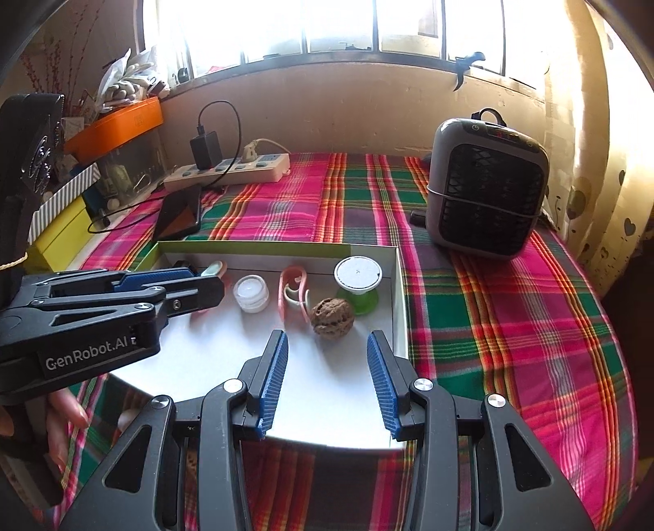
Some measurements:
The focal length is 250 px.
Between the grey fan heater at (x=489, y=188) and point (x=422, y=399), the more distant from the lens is the grey fan heater at (x=489, y=188).
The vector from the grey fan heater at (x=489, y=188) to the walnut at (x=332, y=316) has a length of 17 cm.
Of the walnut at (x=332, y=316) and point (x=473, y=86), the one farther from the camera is point (x=473, y=86).
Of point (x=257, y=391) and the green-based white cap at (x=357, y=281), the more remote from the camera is the green-based white cap at (x=357, y=281).
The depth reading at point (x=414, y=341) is 17 cm.
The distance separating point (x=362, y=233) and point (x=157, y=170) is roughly 56 cm.
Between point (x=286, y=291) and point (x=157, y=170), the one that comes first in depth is point (x=286, y=291).
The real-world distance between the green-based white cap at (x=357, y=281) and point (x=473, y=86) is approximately 49 cm.
